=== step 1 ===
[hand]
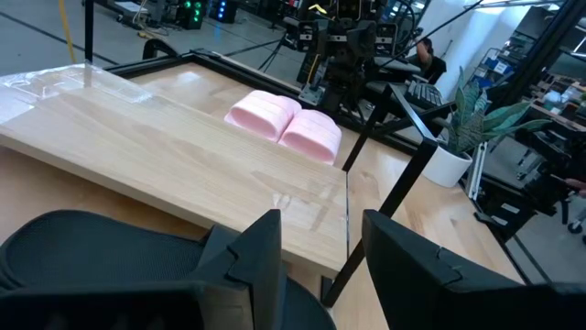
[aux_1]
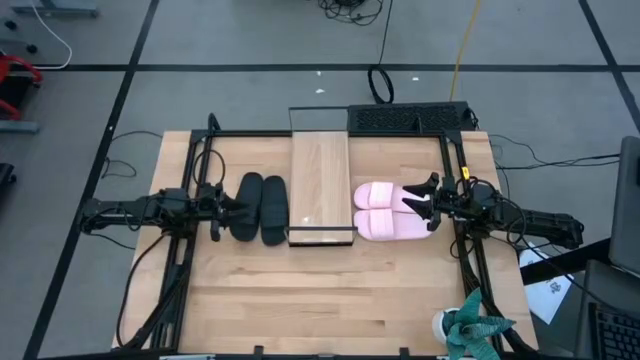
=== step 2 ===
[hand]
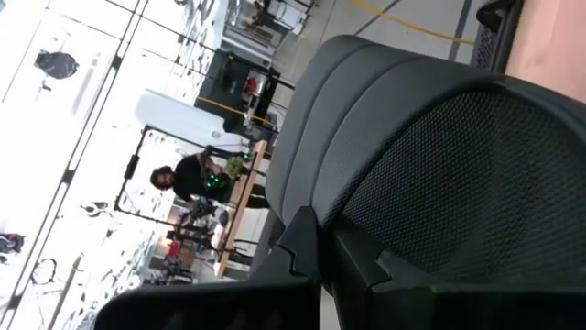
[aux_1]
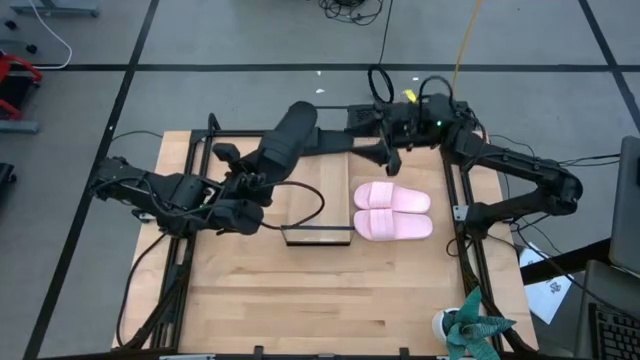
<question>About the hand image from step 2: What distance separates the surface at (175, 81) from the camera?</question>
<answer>About 343 centimetres</answer>
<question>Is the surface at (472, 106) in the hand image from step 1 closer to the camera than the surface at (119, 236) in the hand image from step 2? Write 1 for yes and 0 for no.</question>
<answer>1</answer>
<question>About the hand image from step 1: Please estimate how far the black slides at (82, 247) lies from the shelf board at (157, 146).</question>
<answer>About 13 centimetres</answer>
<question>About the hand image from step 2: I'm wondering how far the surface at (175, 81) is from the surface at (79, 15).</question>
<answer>About 106 centimetres</answer>
